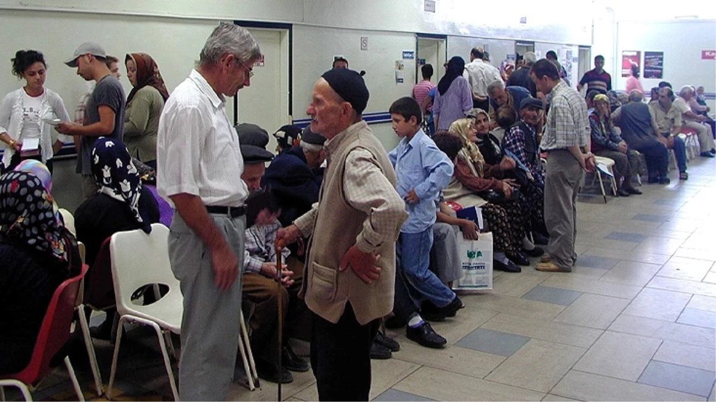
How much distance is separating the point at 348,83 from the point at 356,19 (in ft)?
24.0

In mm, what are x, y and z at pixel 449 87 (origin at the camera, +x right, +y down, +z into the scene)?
(1090, -1356, 8875)

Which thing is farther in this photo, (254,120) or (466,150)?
(254,120)

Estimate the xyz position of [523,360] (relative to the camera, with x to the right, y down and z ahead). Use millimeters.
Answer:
(938, 906, 4227)

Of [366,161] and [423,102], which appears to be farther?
[423,102]

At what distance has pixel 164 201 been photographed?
4602mm

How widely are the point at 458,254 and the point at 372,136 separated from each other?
9.10 feet

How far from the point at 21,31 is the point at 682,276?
217 inches

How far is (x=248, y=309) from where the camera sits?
3.99 meters

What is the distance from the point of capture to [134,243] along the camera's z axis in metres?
3.71

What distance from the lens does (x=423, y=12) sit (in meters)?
11.0

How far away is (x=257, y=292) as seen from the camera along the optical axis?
12.5 feet

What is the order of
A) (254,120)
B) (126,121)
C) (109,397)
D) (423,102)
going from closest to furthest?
(109,397), (126,121), (254,120), (423,102)

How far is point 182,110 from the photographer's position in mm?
2543

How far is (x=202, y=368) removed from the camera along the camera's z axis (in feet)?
8.90

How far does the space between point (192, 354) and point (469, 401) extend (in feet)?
5.18

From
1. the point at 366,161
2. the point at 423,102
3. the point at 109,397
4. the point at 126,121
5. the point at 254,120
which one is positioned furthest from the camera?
the point at 423,102

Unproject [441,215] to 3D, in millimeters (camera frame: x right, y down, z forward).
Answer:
(595, 102, 5297)

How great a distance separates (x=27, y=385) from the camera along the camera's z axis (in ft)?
9.60

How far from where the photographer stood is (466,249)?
5379 mm

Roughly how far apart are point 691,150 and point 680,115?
7.08 ft

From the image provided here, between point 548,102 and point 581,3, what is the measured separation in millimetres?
8888

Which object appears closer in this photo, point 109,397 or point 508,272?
point 109,397
